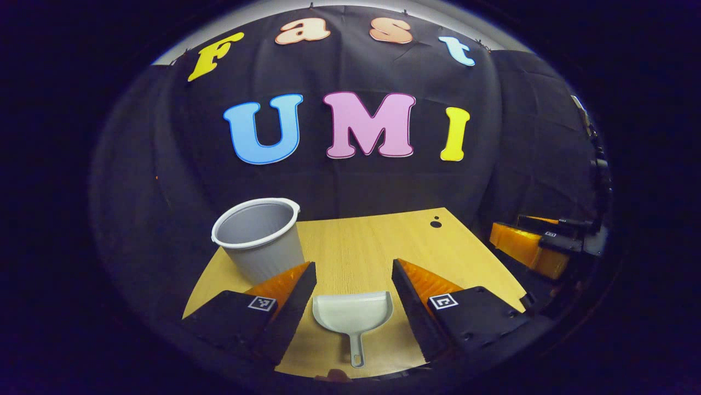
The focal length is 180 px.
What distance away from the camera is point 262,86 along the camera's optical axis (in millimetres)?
385

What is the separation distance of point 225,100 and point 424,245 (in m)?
0.89

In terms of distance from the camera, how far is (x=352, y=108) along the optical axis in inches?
18.54

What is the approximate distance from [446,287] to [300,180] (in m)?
0.56

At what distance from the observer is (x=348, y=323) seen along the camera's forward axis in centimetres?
31.5

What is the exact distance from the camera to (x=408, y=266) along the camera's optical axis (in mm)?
127

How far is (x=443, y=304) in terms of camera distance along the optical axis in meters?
0.07

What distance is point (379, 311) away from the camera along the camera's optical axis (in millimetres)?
344

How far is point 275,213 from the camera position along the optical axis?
0.44 metres

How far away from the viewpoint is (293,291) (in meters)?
0.10

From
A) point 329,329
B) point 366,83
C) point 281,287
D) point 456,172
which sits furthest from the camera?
point 456,172

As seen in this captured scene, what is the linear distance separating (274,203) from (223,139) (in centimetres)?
34.7

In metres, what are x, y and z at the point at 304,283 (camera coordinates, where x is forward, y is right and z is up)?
(0.120, -0.036, -0.074)

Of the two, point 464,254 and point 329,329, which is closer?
point 329,329

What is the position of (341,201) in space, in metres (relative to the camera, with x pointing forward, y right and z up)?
(0.639, -0.030, -0.001)

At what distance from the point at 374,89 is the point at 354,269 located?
0.63 meters

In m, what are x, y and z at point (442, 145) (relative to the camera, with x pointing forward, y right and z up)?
(0.570, 0.355, 0.241)

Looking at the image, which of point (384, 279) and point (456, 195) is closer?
point (384, 279)

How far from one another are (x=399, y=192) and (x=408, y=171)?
0.322 ft

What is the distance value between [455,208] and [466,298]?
81.3 centimetres

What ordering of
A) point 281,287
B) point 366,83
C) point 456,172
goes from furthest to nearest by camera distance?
1. point 456,172
2. point 366,83
3. point 281,287

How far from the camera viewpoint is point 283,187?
22.87 inches

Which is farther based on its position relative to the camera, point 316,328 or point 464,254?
point 464,254
